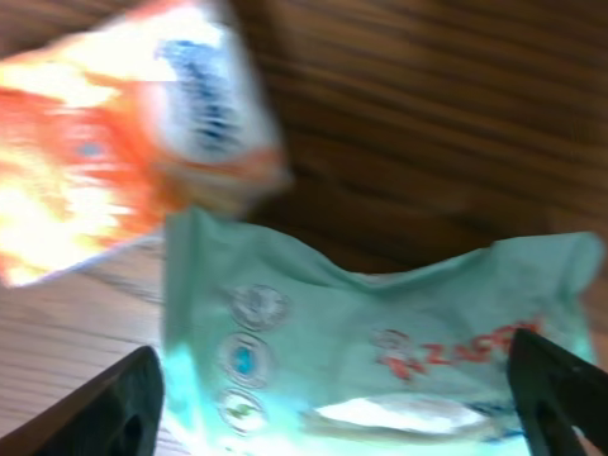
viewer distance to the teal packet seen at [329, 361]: 11 centimetres.
